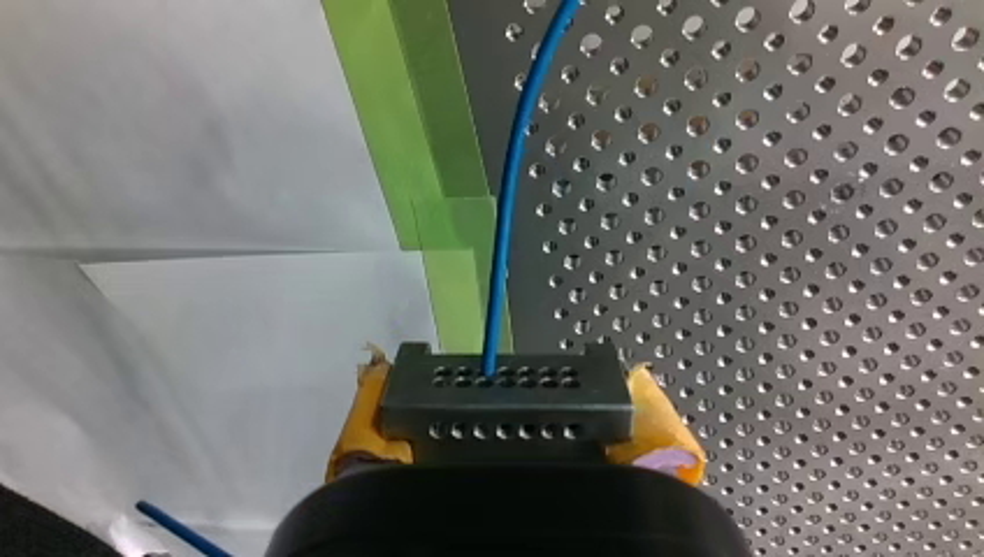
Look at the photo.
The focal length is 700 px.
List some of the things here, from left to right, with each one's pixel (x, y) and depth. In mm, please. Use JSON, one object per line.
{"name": "white paper sheet", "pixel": [131, 128], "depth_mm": 333}
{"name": "white paper sheet", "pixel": [214, 393], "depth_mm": 440}
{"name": "green tape", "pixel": [398, 59], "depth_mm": 295}
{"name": "perforated metal sheet", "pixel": [776, 207], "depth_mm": 315}

